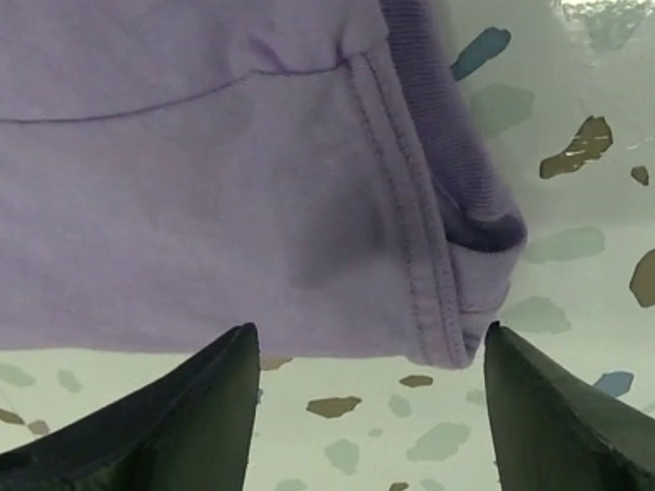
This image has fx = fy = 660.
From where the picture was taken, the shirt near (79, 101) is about 6 in away.
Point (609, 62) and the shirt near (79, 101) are 5 in apart.
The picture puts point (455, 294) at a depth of 6 in.
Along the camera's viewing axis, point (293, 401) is 9 in out.
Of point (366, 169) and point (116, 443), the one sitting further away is point (366, 169).
